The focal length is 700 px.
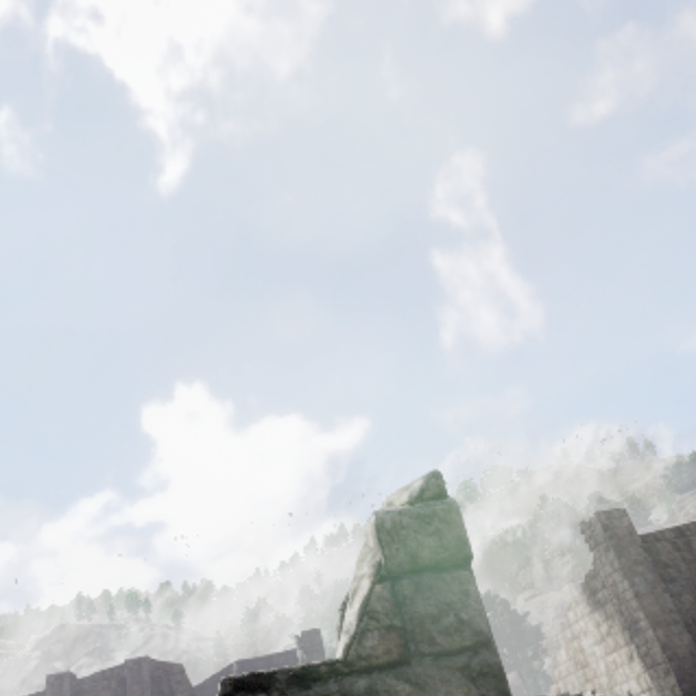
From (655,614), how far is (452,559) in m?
24.7

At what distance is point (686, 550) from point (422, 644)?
27205mm

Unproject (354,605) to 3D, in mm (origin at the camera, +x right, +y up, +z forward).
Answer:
(18, -1214, 3432)

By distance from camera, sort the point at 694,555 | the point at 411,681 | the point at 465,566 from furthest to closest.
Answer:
the point at 694,555, the point at 465,566, the point at 411,681

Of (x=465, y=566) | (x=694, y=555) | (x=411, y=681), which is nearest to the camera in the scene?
(x=411, y=681)

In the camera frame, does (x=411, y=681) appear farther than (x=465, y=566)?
No

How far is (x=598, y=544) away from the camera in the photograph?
26.7 metres

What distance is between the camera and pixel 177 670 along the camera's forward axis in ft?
134

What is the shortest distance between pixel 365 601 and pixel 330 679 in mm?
374

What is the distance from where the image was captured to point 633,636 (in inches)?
1003

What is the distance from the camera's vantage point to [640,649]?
25237mm

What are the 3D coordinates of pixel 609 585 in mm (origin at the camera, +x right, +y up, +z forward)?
(9246, -8484, 26348)

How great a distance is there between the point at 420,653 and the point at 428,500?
74 centimetres

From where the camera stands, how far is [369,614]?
3362 millimetres

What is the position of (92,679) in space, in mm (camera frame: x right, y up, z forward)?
(-14418, -18562, 40458)

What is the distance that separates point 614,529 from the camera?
86.8 ft

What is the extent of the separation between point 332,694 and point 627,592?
2532 centimetres

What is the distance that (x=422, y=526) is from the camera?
3.65 metres

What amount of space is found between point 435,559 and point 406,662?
1.61ft

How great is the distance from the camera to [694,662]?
79.6ft

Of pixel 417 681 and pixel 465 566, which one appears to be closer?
pixel 417 681

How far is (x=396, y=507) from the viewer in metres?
3.71
